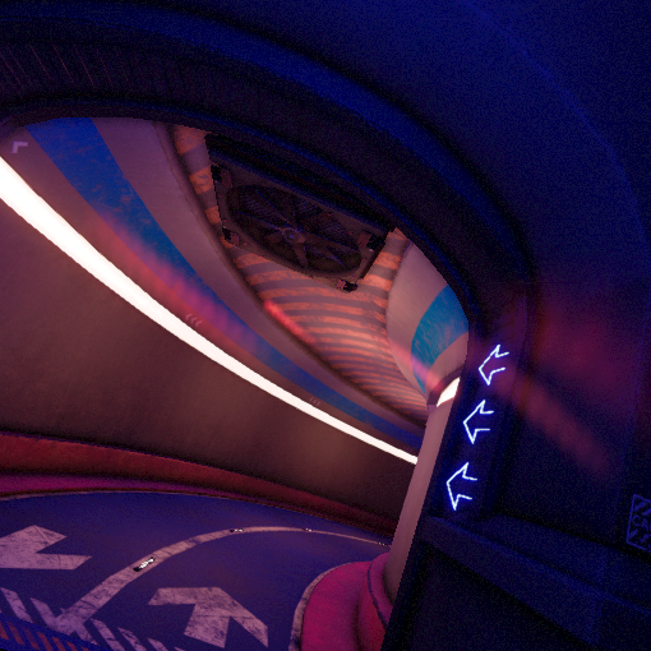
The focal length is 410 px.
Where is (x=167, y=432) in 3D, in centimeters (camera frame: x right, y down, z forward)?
(-923, 632, 2422)

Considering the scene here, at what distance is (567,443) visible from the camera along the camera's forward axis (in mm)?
6104

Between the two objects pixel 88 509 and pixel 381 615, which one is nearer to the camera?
pixel 381 615

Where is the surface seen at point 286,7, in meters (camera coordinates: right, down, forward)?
(-0.75, -6.27, 8.33)

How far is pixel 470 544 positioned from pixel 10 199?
1496 cm

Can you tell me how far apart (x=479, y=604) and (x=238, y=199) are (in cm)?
1336

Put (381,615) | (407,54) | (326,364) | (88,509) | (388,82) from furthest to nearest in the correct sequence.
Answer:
(326,364)
(88,509)
(381,615)
(388,82)
(407,54)

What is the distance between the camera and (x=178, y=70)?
980 centimetres

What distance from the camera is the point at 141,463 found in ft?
72.2

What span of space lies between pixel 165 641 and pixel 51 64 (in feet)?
41.3

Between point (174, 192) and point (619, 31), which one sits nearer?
point (619, 31)

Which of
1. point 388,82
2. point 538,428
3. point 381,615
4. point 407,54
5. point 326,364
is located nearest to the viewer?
point 538,428

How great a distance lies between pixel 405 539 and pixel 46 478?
1351cm

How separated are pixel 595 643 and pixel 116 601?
9458mm

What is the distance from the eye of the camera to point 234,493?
2903 centimetres

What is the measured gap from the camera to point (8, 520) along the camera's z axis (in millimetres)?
11145

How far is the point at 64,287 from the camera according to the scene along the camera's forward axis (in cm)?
1529

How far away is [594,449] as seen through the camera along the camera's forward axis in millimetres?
5553

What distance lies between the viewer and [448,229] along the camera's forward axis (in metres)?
10.2

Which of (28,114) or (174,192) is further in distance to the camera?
(174,192)

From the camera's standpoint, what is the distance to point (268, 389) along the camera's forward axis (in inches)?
1294

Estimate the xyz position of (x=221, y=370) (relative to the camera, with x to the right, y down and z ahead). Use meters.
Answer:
(-6.87, 3.07, 27.40)

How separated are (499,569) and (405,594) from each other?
4011 mm
